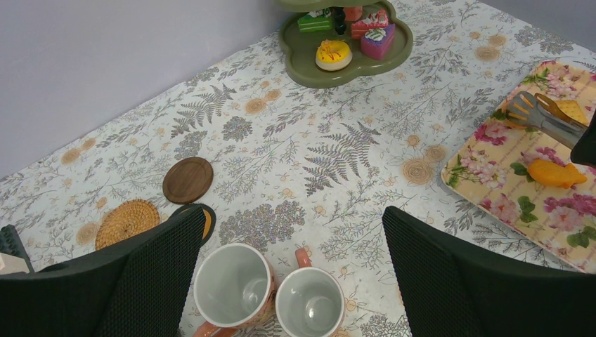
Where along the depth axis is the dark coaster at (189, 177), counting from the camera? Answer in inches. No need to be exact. 20 inches from the camera.
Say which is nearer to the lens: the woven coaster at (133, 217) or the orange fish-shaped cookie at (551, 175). That would be the orange fish-shaped cookie.
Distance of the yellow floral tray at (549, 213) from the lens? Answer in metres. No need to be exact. It's about 0.37 metres away.
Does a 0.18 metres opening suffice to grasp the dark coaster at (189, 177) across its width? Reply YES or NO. YES
